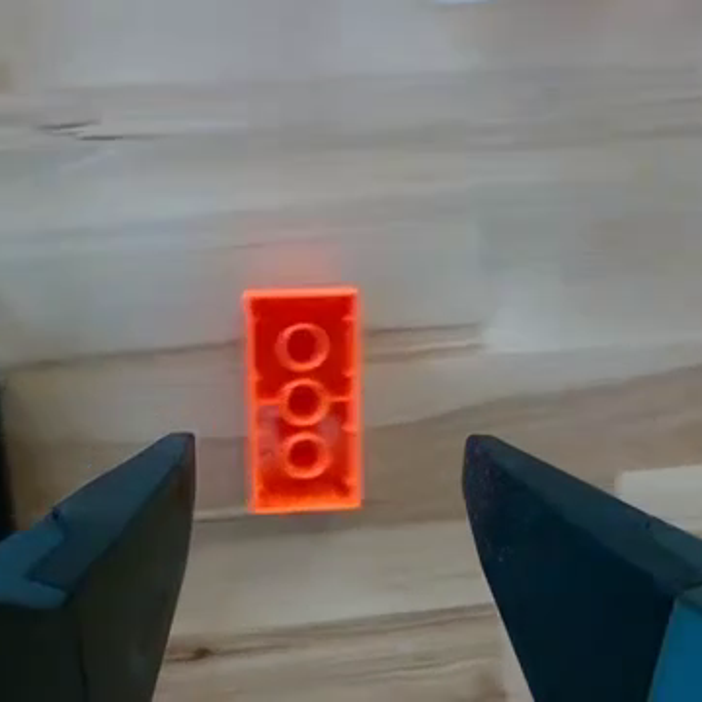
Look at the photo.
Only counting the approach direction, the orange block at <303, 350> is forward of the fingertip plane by 3 in.
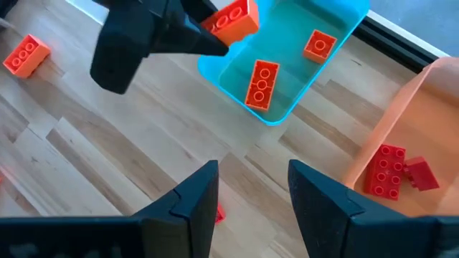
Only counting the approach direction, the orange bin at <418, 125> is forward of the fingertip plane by 7 in.
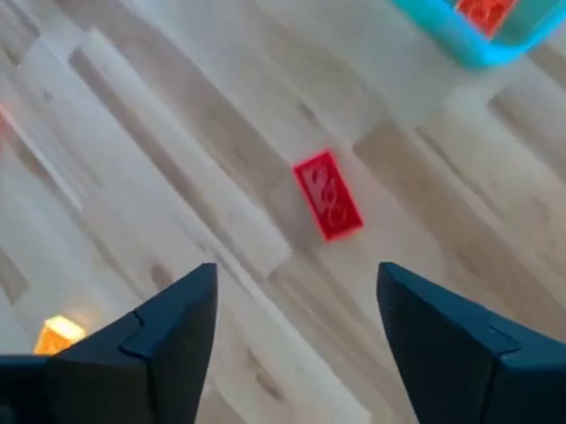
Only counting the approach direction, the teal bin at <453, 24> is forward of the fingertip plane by 7 in.
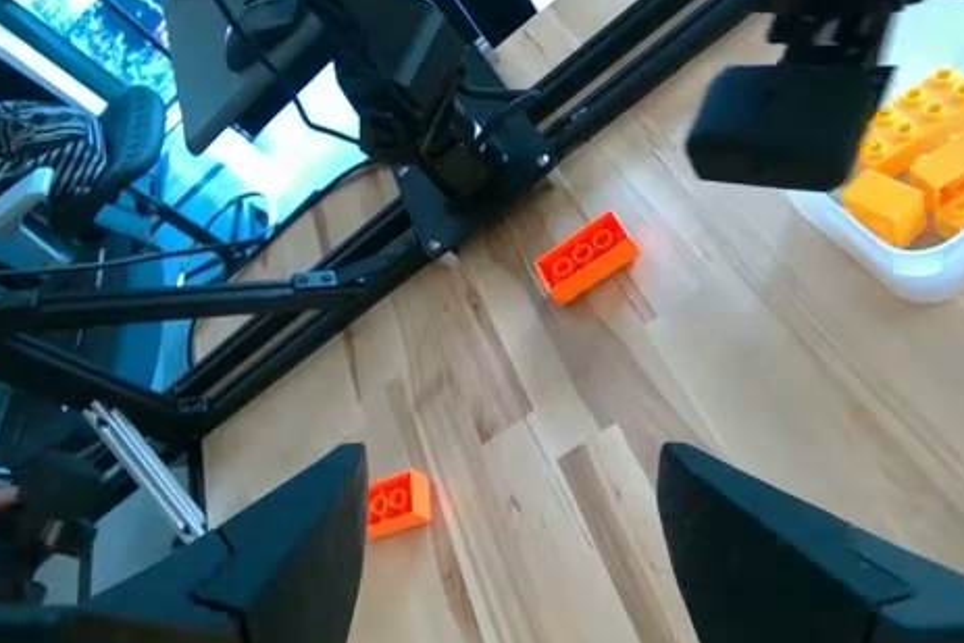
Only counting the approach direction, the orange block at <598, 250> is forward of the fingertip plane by 14 in.
